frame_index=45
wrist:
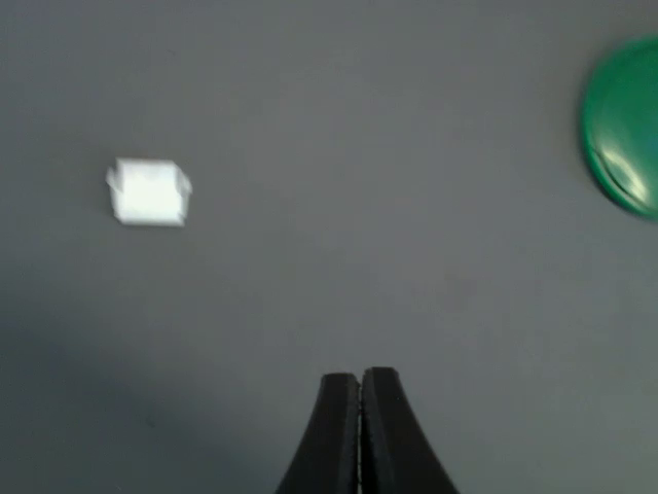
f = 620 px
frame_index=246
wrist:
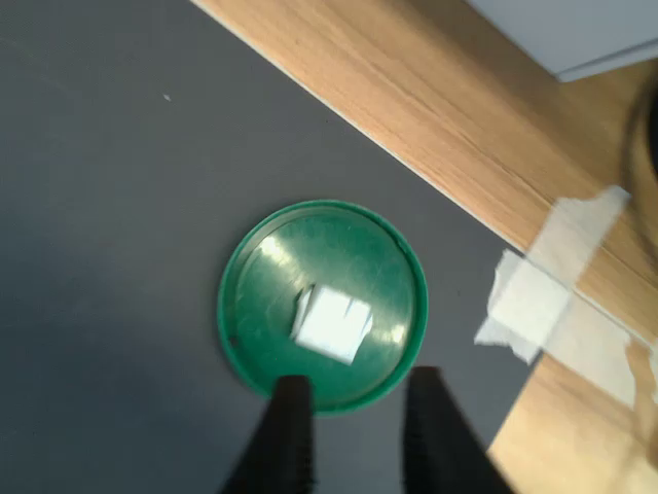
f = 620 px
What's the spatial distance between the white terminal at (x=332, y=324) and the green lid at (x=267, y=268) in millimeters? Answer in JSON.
{"result_mm": 34}
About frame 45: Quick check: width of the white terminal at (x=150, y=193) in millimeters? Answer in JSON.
{"result_mm": 32}
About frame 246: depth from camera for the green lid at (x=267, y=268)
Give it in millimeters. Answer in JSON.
{"result_mm": 249}
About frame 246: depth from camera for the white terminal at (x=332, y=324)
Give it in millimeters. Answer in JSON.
{"result_mm": 249}
